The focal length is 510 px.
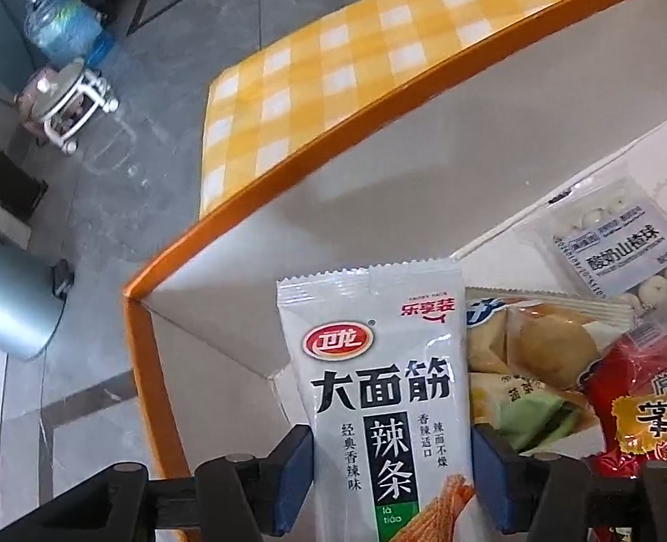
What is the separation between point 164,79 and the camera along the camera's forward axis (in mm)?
1447

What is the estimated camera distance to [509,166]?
0.221 meters

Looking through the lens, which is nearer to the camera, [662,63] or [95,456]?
[662,63]

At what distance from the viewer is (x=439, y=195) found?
0.219m

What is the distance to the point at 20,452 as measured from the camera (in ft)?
3.148

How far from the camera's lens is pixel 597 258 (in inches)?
7.93

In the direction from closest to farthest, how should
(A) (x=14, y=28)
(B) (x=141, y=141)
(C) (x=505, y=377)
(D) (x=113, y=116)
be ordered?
(C) (x=505, y=377), (B) (x=141, y=141), (D) (x=113, y=116), (A) (x=14, y=28)

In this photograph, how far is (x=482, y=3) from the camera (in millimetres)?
357

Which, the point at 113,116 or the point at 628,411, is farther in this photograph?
the point at 113,116

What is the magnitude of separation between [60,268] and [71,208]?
265 mm

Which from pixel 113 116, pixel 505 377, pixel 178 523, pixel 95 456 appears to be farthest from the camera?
pixel 113 116

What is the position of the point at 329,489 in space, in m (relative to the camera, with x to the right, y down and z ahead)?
(-0.002, 0.062, 0.137)

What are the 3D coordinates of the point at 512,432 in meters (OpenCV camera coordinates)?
(0.052, 0.047, 0.138)

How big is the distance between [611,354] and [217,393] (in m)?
0.163

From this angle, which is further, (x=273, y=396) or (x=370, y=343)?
(x=273, y=396)

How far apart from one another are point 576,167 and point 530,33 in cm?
9.5

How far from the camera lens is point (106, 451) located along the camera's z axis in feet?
2.730

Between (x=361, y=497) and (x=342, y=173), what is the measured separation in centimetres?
11.5

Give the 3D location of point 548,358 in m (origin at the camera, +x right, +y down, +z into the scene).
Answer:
(0.072, 0.029, 0.159)

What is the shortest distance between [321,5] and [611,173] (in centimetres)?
126.0

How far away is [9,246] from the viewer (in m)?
0.993

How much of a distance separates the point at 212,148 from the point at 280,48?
11.7cm

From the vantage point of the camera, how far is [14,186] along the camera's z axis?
53.89 inches
